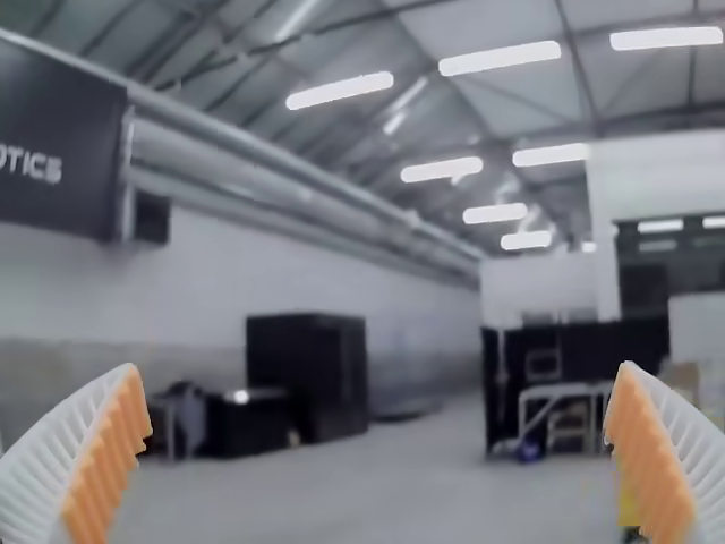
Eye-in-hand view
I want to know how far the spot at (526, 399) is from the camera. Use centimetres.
Approximately 663.2 centimetres

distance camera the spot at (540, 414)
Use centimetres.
Approximately 650.9 centimetres

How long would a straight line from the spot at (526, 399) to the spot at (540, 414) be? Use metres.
Approximately 0.245 metres

